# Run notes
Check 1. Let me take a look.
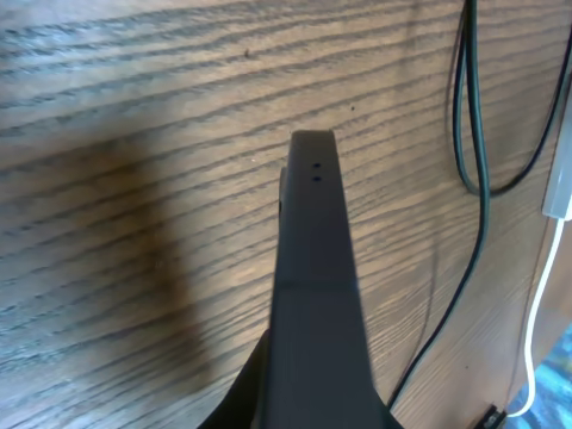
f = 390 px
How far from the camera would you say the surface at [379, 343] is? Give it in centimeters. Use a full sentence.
Looking through the camera, the surface at [379, 343] is about 25.3 cm away.
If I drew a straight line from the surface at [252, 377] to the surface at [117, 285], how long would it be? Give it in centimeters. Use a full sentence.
Taking depth into account, the surface at [252, 377] and the surface at [117, 285] are 7.8 cm apart.
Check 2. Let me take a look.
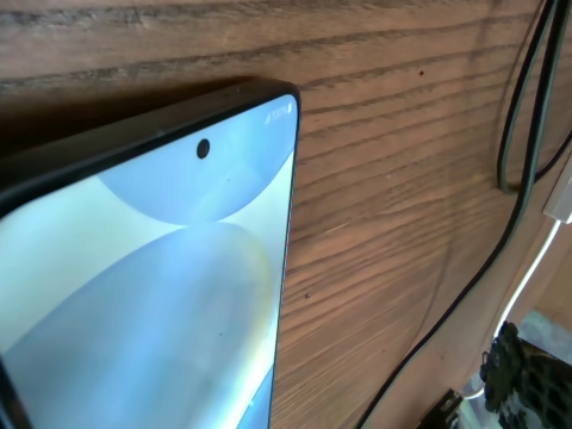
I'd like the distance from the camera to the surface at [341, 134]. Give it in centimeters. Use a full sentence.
In camera coordinates, the surface at [341, 134] has a depth of 11.9 cm.
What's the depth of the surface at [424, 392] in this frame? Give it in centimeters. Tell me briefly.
The depth at the surface at [424, 392] is 40.5 cm.
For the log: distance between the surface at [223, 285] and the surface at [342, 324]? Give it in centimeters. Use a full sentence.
Going straight from the surface at [223, 285] to the surface at [342, 324] covers 10.8 cm.
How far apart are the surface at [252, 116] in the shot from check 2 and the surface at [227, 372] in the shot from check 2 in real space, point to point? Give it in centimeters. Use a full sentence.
Between the surface at [252, 116] in the shot from check 2 and the surface at [227, 372] in the shot from check 2, the distance is 7.1 cm.
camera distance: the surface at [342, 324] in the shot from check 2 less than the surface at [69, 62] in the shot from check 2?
no
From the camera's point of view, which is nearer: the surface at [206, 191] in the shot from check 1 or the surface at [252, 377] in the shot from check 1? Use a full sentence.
Of the two, the surface at [206, 191] in the shot from check 1 and the surface at [252, 377] in the shot from check 1, the one nearest the camera is the surface at [252, 377] in the shot from check 1.
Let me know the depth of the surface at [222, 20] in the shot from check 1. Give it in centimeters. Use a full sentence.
The distance between the lens and the surface at [222, 20] in the shot from check 1 is 12.5 cm.
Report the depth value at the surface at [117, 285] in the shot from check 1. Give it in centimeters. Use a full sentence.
The camera sees the surface at [117, 285] in the shot from check 1 at a depth of 13.0 cm.
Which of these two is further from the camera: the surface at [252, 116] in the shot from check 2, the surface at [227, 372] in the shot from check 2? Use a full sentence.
Comparing the surface at [252, 116] in the shot from check 2 with the surface at [227, 372] in the shot from check 2, the object at greater depth is the surface at [227, 372] in the shot from check 2.
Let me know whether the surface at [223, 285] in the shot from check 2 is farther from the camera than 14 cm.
no
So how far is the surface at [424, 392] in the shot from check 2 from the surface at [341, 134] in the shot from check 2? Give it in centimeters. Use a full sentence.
A string stretched from the surface at [424, 392] in the shot from check 2 to the surface at [341, 134] in the shot from check 2 would measure 38.2 cm.
